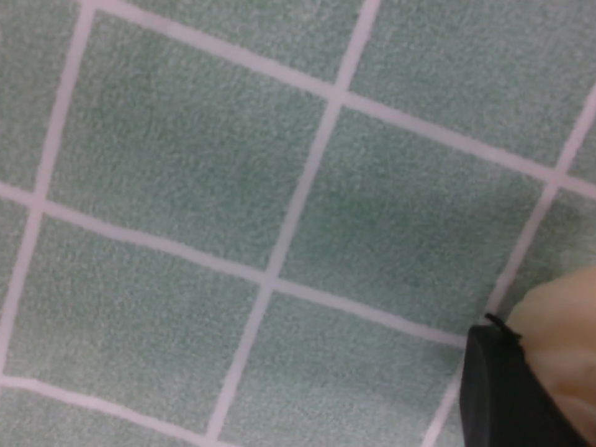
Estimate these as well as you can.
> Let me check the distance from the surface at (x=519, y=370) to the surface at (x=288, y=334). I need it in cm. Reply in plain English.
The Euclidean distance from the surface at (x=519, y=370) to the surface at (x=288, y=334) measures 4.8 cm.
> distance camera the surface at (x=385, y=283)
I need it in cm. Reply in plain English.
The surface at (x=385, y=283) lies at roughly 11.7 cm from the camera.
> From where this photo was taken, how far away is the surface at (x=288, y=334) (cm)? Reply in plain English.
Along the camera's viewing axis, the surface at (x=288, y=334) is 12.0 cm out.
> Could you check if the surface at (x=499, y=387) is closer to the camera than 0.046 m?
No.
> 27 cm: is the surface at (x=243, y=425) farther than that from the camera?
No.
